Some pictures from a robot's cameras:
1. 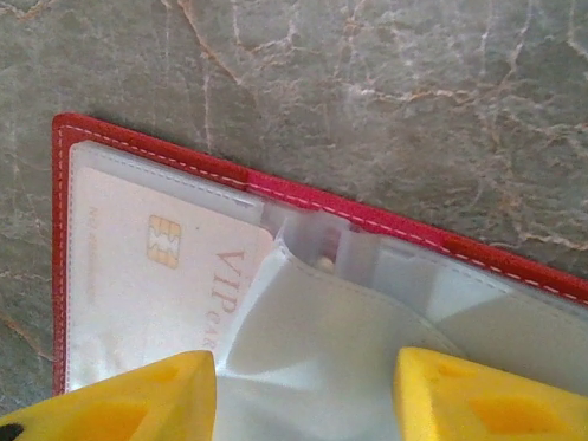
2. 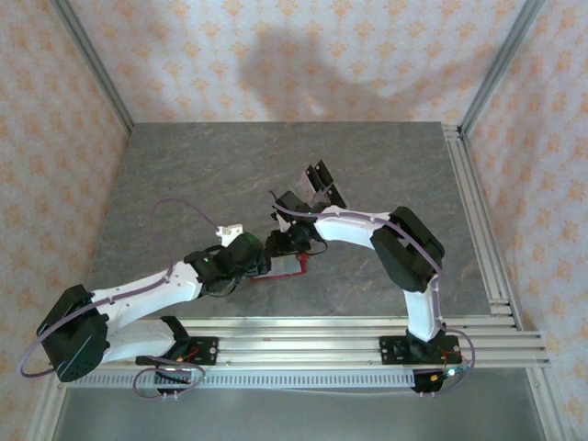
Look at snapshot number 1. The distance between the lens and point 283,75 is 93 millimetres.
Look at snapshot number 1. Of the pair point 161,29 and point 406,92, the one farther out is point 161,29.
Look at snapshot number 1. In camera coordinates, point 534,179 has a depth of 77 millimetres.
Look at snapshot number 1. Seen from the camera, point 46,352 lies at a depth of 160 millimetres.
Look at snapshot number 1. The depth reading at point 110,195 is 108 millimetres.
